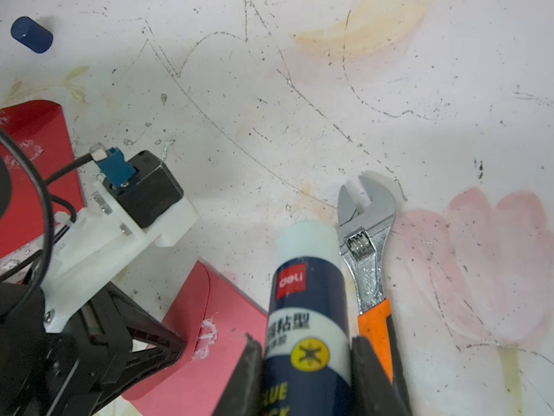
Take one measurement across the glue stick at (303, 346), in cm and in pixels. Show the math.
Physical size ≈ 2.3 cm
Edge pixels: (264, 346), (350, 346)
Apparent size = 350 − 264 = 86 px
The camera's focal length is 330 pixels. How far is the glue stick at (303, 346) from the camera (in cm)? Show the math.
Distance = focal length × physical size ÷ apparent size = 330 × 2.3 ÷ 86 = 8.8 cm
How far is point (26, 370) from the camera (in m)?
0.160
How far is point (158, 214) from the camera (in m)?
0.190
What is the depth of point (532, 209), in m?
0.233
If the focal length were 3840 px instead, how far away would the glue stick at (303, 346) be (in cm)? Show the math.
Distance = focal length × physical size ÷ apparent size = 3840 × 2.3 ÷ 86 = 102.7 cm
